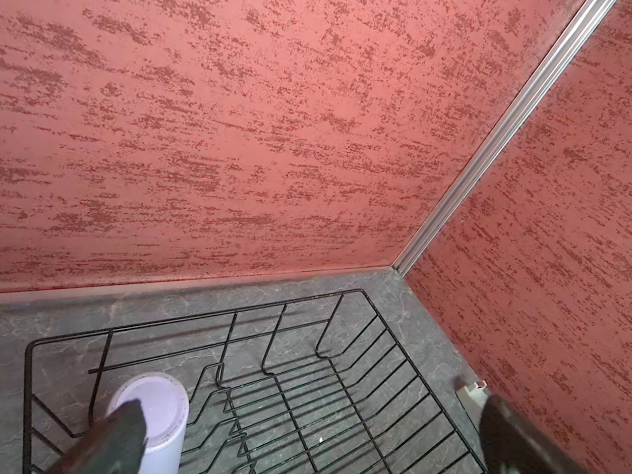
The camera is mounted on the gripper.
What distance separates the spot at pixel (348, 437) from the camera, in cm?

51.9 cm.

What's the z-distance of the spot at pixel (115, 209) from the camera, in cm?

44.5 cm.

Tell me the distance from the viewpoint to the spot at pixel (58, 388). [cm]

39.0 cm.

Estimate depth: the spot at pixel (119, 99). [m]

0.357 m.

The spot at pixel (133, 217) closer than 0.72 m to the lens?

Yep.

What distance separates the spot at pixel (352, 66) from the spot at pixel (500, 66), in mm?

350 mm.

